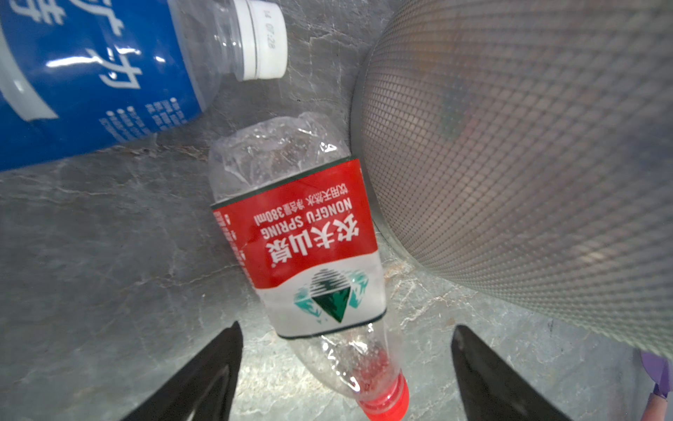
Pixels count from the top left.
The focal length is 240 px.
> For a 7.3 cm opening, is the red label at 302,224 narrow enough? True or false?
true
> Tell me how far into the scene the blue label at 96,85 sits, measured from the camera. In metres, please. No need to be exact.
0.08
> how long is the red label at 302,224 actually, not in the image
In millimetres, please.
63
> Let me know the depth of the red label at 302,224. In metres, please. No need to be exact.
0.10
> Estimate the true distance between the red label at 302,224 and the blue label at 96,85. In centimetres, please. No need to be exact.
8
